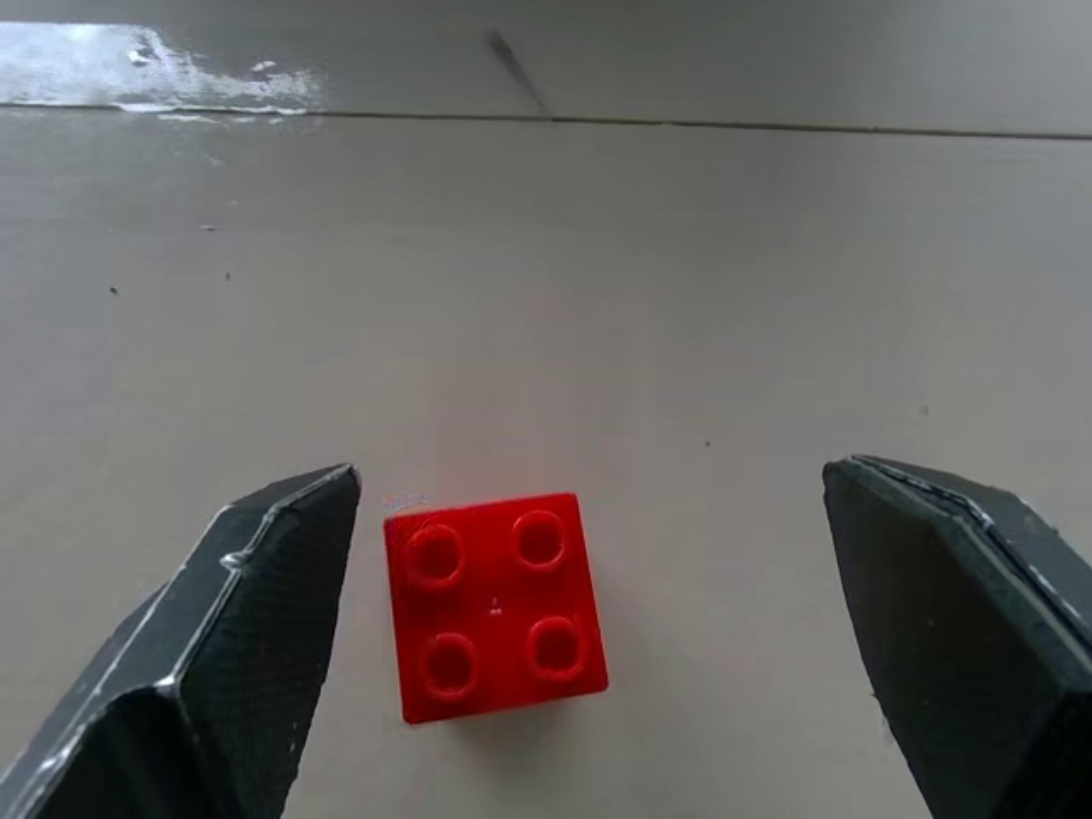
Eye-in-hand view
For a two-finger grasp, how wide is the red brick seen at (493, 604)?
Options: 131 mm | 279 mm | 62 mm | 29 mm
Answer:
29 mm
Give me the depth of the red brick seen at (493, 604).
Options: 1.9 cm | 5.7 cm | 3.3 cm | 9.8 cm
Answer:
9.8 cm
